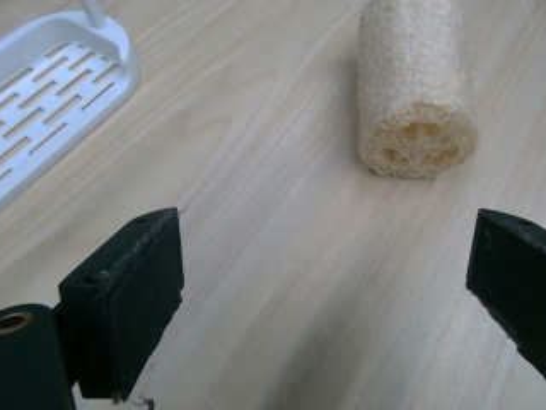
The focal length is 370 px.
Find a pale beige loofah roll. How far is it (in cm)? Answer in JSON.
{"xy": [417, 137], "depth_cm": 14.7}
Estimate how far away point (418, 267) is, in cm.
15.4
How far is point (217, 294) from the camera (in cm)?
14.6
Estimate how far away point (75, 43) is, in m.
0.20
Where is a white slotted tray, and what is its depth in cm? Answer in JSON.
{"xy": [21, 101], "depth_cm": 18.5}
